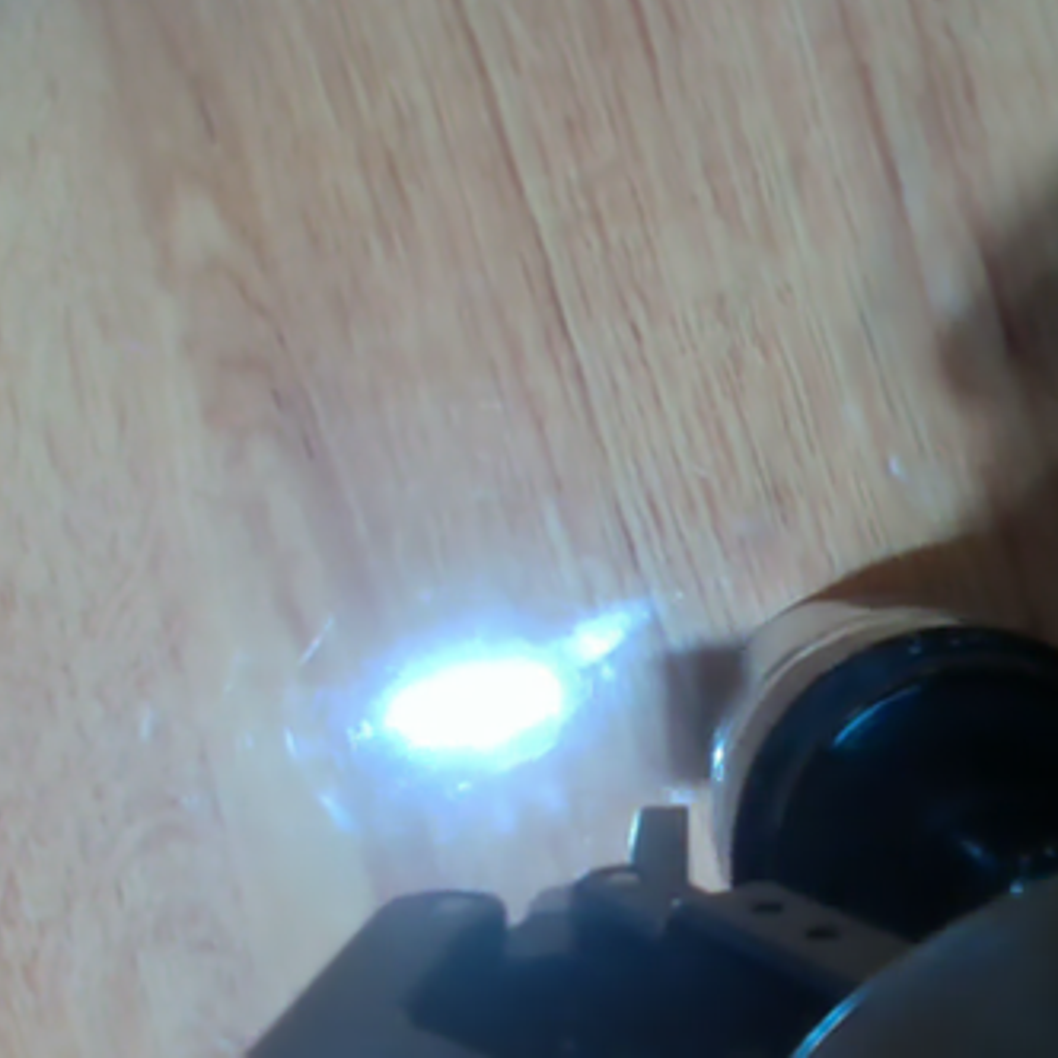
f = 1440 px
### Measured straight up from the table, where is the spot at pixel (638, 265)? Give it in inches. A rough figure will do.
0 in

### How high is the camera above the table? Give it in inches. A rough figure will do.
12 in

